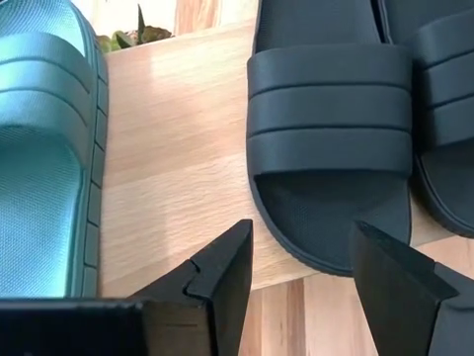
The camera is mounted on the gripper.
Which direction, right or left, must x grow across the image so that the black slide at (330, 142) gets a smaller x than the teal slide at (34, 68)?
left
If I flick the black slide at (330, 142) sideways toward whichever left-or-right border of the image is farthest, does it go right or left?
left
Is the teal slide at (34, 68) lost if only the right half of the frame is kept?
yes
